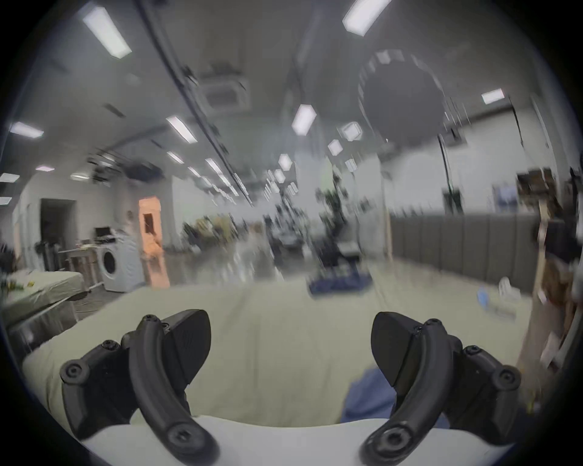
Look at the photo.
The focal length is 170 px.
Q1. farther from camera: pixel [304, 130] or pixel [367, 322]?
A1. Pixel [304, 130]

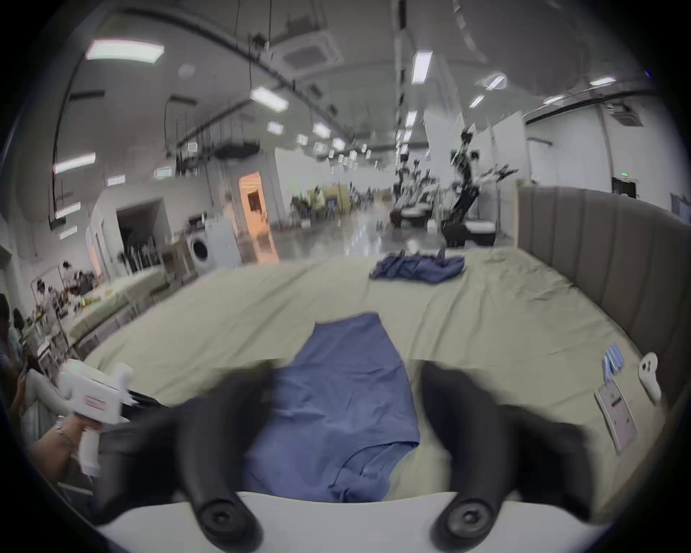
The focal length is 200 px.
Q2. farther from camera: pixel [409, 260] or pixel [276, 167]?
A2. Pixel [276, 167]

